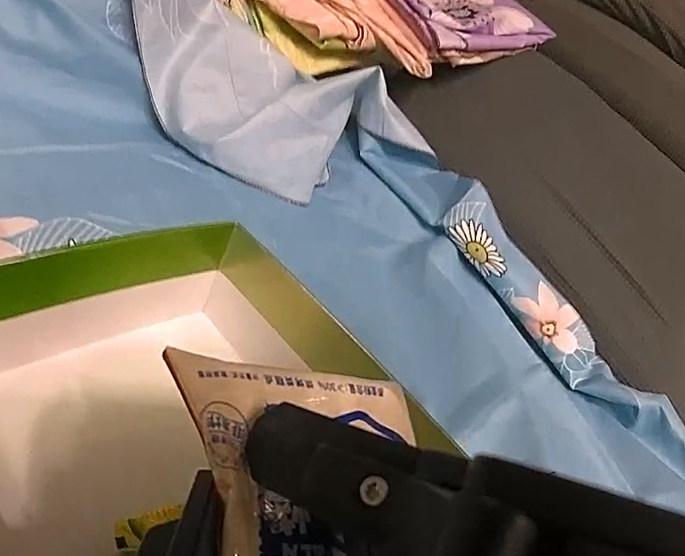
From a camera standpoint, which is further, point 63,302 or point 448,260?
point 448,260

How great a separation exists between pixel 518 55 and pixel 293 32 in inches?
13.65

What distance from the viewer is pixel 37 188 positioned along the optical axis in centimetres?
31.4

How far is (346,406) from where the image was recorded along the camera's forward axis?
0.427ft

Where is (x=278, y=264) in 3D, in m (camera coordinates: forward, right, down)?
(0.253, -0.033, -0.007)

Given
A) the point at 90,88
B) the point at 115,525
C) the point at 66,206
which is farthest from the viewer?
the point at 90,88

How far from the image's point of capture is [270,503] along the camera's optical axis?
0.098m

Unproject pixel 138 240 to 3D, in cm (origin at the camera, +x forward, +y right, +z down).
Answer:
(22.0, -9.7, -2.1)

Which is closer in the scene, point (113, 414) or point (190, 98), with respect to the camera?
point (113, 414)

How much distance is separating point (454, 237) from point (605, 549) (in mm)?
499

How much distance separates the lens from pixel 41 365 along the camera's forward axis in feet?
0.687

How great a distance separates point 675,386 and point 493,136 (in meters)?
0.398

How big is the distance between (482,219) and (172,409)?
0.391 m

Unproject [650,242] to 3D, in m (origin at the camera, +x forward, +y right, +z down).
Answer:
(0.556, 0.411, -0.066)

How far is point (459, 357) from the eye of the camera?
0.402 m

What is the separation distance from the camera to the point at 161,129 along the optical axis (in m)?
0.488

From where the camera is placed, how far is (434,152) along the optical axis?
61.5 centimetres

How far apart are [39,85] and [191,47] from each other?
16.3 centimetres

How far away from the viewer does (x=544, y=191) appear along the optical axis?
58.6cm

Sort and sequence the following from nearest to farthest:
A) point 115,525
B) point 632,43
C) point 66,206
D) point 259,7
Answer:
point 115,525 → point 66,206 → point 259,7 → point 632,43

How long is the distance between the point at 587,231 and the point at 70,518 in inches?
24.08

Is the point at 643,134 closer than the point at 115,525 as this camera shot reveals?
No

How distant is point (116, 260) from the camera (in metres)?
0.217
